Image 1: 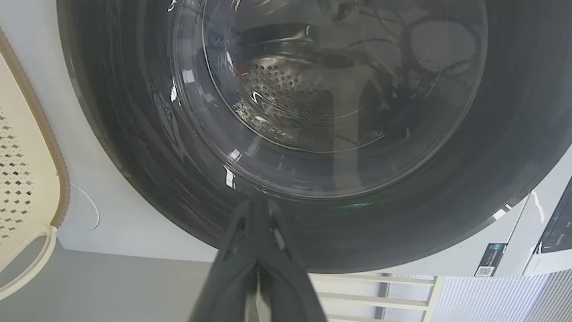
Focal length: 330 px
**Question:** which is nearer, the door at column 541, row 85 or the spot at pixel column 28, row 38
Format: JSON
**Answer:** {"answer": "door at column 541, row 85"}

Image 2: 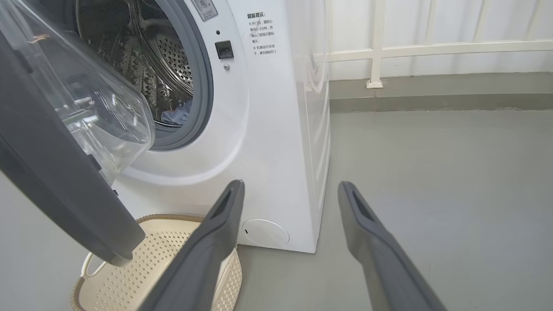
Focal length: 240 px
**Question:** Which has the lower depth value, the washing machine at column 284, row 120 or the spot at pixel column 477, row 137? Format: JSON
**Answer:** {"answer": "washing machine at column 284, row 120"}

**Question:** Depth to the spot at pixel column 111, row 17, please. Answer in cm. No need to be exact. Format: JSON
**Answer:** {"answer_cm": 48}

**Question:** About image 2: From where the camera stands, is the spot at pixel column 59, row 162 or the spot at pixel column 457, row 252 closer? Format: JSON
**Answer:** {"answer": "spot at pixel column 59, row 162"}

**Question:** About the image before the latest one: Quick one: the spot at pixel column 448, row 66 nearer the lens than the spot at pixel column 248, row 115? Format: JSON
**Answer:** {"answer": true}

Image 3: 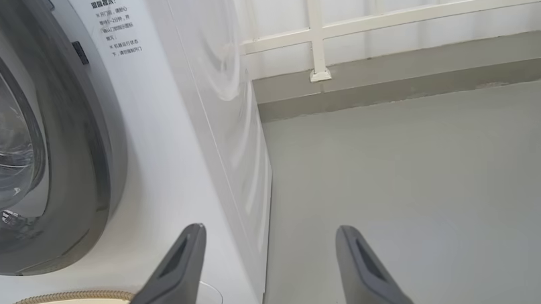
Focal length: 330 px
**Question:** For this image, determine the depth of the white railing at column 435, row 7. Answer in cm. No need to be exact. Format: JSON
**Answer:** {"answer_cm": 98}

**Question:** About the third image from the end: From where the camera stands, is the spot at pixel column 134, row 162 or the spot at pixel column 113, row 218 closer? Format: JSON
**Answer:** {"answer": "spot at pixel column 134, row 162"}

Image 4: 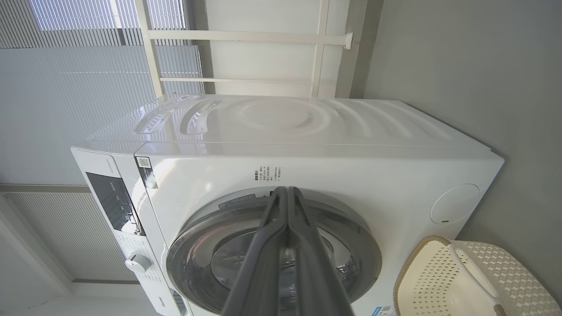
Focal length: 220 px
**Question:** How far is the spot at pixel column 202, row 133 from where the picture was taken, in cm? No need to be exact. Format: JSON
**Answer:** {"answer_cm": 42}

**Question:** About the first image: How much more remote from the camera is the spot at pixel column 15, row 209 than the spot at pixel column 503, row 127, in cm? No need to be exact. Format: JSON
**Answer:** {"answer_cm": 8}

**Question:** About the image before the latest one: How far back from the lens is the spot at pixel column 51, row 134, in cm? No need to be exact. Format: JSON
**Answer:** {"answer_cm": 29}

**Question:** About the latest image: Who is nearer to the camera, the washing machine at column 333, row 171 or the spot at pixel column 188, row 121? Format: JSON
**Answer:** {"answer": "washing machine at column 333, row 171"}

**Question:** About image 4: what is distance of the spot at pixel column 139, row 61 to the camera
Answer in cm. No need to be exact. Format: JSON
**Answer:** {"answer_cm": 103}

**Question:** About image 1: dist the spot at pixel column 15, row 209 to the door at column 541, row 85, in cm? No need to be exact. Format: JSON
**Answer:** {"answer_cm": 56}

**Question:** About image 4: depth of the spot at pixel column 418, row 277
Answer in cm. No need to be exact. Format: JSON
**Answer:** {"answer_cm": 50}

